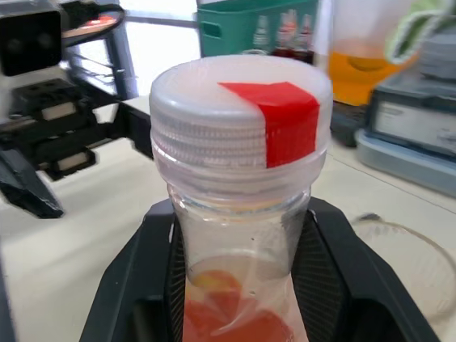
To fit around the white cap, the fingers should spread 0.036 m.
By my estimate, the bottle located at [238, 167] is 0.060 m from the camera.
As the crow flies, the white cap located at [212, 138] to the bottle located at [238, 167] is 0.007 m.
